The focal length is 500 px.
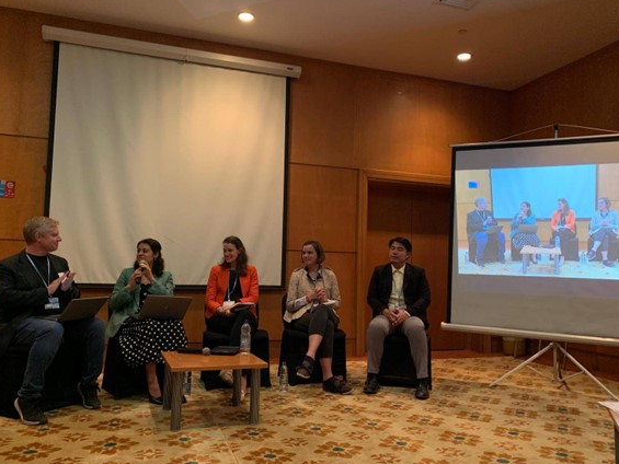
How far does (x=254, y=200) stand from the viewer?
4.86 metres

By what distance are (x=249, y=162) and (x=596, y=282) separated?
3.12 metres

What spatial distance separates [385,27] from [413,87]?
1186 millimetres

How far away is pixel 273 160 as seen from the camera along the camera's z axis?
4951mm

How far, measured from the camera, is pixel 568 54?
5.01 metres

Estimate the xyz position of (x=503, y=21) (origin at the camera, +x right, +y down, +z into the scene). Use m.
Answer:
(1.69, -1.84, 4.39)

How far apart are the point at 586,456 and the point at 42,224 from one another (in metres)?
3.30

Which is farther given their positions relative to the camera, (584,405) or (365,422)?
(584,405)

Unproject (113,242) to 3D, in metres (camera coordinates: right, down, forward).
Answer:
(-1.73, 0.09, 4.41)

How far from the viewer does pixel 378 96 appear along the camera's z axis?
544 centimetres

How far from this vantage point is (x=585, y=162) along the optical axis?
3.76m

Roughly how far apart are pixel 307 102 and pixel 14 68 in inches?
104

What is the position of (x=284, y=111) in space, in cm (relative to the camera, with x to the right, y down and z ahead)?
(-25, -122, 503)

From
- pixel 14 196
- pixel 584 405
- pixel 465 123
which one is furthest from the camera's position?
pixel 465 123

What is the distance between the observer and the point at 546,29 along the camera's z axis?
4499 millimetres

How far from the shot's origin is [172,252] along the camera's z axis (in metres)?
4.59

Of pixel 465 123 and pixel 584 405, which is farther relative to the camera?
pixel 465 123

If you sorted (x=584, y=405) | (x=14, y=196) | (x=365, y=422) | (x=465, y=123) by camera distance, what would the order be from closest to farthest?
(x=365, y=422)
(x=584, y=405)
(x=14, y=196)
(x=465, y=123)

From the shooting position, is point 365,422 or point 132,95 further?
point 132,95

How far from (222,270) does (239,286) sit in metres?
0.18

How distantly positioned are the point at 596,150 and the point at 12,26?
15.9ft

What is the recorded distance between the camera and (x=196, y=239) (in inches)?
184

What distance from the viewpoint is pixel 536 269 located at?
3850 mm
